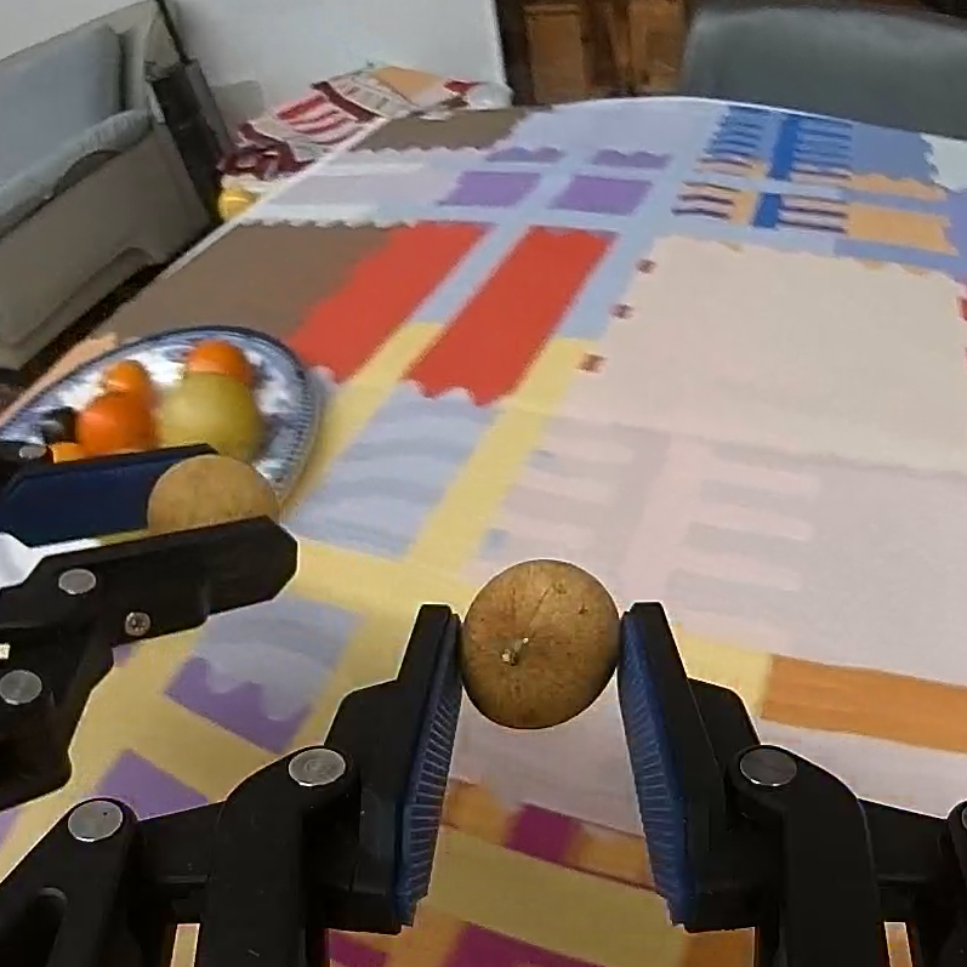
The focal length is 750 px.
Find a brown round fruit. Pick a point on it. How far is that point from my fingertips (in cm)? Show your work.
Where the fingertips would meet: pixel (546, 633), depth ≈ 12.9 cm
Brown round fruit: pixel (538, 632), depth ≈ 10.9 cm
Ahead = object depth − fingertip depth = 10.9 − 12.9 = -2.0 cm
Right of the fingertips ≈ -0.1 cm
Down from the fingertips ≈ -0.6 cm
Total distance = √(ahead² + right² + down²) = √((-2.0)² + (-0.1)² + (-0.6)²) = 2.1 cm
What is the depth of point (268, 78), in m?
1.82
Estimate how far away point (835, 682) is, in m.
0.22
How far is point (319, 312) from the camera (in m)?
0.43
